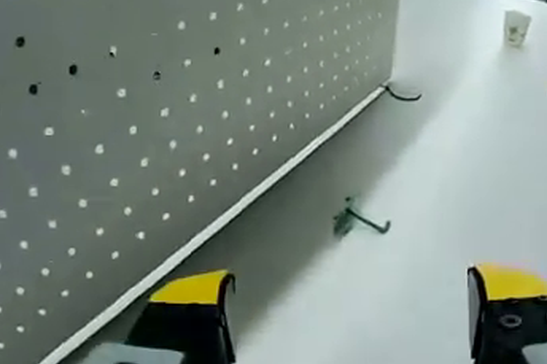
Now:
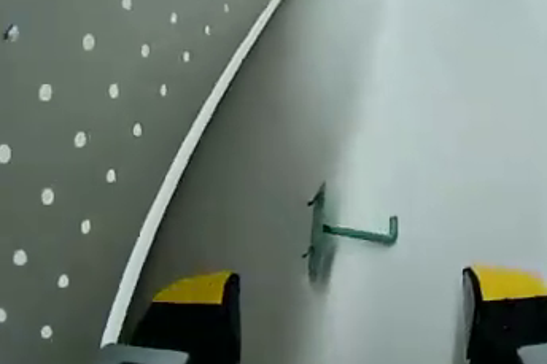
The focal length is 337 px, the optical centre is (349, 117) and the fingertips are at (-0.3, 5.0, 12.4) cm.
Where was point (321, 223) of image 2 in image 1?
[349, 210]
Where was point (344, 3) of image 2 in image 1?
[412, 112]
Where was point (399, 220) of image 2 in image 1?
[391, 223]
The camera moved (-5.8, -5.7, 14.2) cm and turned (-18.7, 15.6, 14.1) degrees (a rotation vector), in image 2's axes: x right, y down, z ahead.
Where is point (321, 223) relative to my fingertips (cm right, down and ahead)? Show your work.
Same point in image 1: (349, 210)
Lens distortion: small
Corrected for the turn = (349, 210) rotated by (18.7, -15.6, -14.1) degrees = (266, 108)
Shift in y = 108 - 223 = -115 px
Pixels from centre = 108 - 117 = -9 px
Depth = (focal length * move down - pixels from centre * move ahead) / shift = (337 * (-5.7) - (-9) * 14.2) / (-115) = (-1920.9 - (-127.8)) / (-115) = -1793.1 / (-115) = 15.6 cm
Right of the camera ~ -1.3 cm
Down from the camera ~ 5.1 cm
Offset = (right, down, depth) - fingertips = (-1.3, 5.1, 15.6) - (-0.3, 5.0, 12.4) = (-1.0, 0.1, 3.2) cm
If I closed now, would that point be between the fingertips? no
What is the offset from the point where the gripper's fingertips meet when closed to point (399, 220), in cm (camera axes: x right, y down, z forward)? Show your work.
Same point in image 1: (391, 223)
Lens distortion: small
Corrected for the turn = (391, 223) rotated by (18.7, -15.6, -14.1) degrees = (309, 108)
Shift in y = 108 - 220 = -112 px
Pixels from centre = 108 - 117 = -9 px
Depth = (focal length * move down - pixels from centre * move ahead) / shift = (337 * (-5.7) - (-9) * 14.2) / (-112) = (-1920.9 - (-127.8)) / (-112) = -1793.1 / (-112) = 16.0 cm
Right of the camera ~ 2.5 cm
Down from the camera ~ 5.1 cm
Offset = (right, down, depth) - fingertips = (2.5, 5.1, 16.0) - (-0.3, 5.0, 12.4) = (2.8, 0.1, 3.6) cm
If I closed now, would that point be between the fingertips? no
